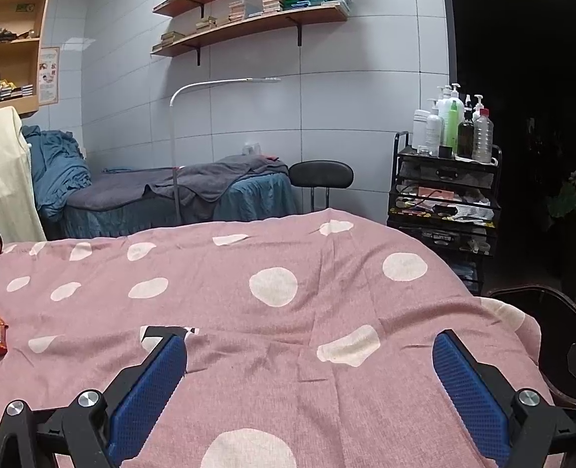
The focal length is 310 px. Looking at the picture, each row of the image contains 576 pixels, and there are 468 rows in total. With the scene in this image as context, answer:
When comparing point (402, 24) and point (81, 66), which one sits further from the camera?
point (81, 66)

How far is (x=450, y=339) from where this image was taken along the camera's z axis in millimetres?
94

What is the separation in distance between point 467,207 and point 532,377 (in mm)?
707

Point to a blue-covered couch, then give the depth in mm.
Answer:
[248,198], 1167 mm

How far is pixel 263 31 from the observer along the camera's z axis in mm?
1428

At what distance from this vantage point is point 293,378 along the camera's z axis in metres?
0.244

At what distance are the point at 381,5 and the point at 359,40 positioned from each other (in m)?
0.228

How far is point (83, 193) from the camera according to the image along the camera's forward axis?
4.973ft

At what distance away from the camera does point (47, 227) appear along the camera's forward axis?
149.4 centimetres

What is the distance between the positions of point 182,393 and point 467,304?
303mm

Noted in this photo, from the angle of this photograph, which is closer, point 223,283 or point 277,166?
point 223,283

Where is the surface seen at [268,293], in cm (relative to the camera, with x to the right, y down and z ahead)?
(-2.7, 8.2, 42.1)

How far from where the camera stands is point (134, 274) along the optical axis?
1.636 ft

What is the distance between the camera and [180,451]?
17.4 centimetres

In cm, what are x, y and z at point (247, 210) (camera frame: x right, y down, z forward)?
(-15.2, -8.9, 116.2)

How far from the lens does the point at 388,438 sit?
163 millimetres

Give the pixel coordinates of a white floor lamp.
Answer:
(172, 100)

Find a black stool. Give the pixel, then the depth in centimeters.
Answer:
(321, 174), 144.5 centimeters

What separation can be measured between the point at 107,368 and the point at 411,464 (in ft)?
0.959

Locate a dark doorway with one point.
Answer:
[530, 110]

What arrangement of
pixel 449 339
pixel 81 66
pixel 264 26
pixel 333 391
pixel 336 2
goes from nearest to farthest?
pixel 449 339 < pixel 333 391 < pixel 336 2 < pixel 264 26 < pixel 81 66

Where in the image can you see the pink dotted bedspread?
[309, 261]
